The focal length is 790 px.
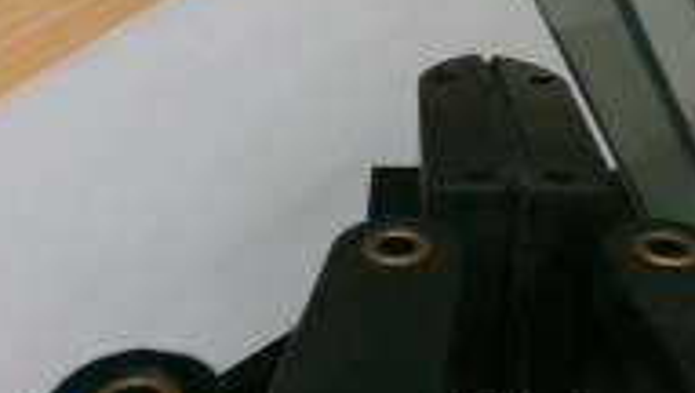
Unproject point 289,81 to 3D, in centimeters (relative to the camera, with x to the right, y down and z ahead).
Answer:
(-1.1, -2.2, 15.4)

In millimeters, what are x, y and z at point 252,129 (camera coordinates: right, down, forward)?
(-17, -13, 151)

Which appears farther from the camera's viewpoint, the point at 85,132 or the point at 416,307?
the point at 85,132

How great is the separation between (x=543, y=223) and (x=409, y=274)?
0.02 metres

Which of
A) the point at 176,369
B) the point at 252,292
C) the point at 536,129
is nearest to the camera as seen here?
the point at 176,369

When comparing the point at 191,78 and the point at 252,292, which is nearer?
the point at 252,292

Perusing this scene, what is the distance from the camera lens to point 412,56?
6.00 inches

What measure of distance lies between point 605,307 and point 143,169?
9.9 cm

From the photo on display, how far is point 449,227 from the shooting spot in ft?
0.28

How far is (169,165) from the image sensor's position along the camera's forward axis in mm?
150

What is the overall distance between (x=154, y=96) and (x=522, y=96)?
8.3 centimetres

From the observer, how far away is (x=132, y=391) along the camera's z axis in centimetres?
6.6

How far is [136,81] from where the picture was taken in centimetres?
16.0

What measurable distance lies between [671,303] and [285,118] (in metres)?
0.10

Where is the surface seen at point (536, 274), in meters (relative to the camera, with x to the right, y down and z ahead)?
(0.021, 0.009, 0.085)

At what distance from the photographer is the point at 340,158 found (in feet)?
0.47

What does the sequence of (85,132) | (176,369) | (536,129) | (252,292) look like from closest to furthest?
(176,369) < (536,129) < (252,292) < (85,132)

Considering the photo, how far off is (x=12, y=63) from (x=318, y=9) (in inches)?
3.17

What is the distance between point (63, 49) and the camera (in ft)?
0.64

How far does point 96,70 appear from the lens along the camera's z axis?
163mm

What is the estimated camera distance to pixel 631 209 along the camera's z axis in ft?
0.27

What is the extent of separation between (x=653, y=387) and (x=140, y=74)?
12.4cm
